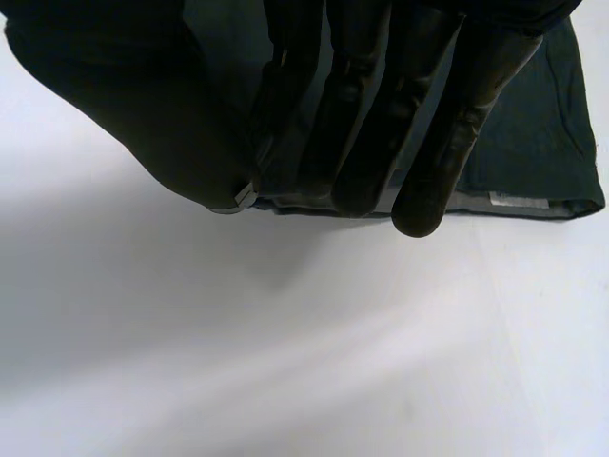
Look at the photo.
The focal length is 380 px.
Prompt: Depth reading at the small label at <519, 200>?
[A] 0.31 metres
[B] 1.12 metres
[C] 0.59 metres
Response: A

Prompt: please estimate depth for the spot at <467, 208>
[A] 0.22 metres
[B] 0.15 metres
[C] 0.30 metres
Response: C

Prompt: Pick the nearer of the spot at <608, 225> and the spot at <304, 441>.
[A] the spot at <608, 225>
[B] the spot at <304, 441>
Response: B

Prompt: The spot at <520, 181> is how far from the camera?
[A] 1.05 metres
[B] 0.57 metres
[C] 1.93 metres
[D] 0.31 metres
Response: D

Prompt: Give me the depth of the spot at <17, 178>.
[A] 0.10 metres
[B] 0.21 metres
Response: B

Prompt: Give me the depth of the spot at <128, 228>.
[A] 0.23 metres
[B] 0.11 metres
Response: A

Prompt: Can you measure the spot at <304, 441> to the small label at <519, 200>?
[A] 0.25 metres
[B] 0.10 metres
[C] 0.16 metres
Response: A

